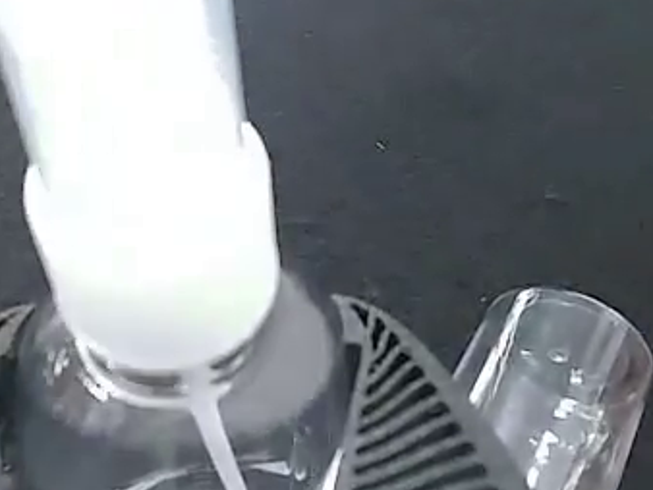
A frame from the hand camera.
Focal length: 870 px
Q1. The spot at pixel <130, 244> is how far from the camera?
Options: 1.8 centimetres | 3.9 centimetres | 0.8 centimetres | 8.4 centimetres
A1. 8.4 centimetres

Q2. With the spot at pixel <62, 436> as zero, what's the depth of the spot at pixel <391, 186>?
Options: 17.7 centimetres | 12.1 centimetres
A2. 17.7 centimetres

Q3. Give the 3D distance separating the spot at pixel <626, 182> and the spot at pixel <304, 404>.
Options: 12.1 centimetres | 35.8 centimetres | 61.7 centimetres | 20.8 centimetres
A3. 20.8 centimetres

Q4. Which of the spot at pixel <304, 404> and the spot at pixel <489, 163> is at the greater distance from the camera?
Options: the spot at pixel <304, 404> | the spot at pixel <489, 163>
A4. the spot at pixel <489, 163>

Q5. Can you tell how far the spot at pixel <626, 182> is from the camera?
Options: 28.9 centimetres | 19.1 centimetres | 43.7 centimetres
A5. 28.9 centimetres

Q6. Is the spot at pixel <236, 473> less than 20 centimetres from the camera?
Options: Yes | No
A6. Yes

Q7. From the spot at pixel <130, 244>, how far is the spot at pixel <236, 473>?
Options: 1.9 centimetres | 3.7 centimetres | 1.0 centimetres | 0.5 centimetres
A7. 3.7 centimetres

